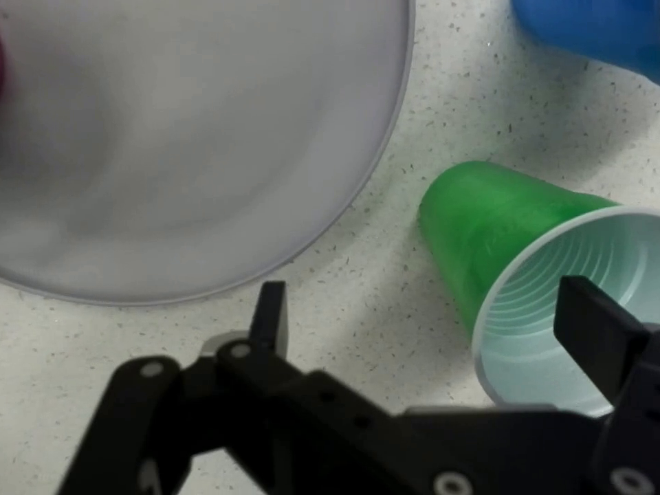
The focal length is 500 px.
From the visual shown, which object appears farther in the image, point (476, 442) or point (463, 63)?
point (463, 63)

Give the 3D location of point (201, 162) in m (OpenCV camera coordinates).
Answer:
(-0.065, -0.043, 0.250)

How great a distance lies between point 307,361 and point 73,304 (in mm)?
140

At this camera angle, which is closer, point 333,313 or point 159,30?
point 159,30

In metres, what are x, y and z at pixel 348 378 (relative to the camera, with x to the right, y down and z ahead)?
(0.012, 0.086, 0.329)

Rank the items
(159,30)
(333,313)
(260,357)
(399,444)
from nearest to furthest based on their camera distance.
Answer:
(399,444) → (260,357) → (159,30) → (333,313)

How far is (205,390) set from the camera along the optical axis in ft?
0.36

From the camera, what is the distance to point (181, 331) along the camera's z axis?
0.30 m

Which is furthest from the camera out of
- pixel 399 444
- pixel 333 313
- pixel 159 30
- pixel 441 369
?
pixel 441 369

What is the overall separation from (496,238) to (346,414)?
0.400 ft

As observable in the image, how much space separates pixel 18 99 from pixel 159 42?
0.226 ft

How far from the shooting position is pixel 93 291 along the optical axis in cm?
26.7

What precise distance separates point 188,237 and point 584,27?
0.668 ft

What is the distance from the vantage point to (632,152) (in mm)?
287

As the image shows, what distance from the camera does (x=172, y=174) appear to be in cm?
25.1

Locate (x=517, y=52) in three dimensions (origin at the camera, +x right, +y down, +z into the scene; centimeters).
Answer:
(9.5, -9.9, 25.3)

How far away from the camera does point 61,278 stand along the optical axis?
26.2 cm

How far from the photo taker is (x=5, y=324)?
0.910ft

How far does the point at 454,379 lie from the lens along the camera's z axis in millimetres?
343

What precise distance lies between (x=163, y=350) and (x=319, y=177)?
0.464 feet

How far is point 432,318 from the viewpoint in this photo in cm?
31.8

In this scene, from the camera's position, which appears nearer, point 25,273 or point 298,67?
point 298,67

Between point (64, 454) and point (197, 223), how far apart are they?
7.34 inches
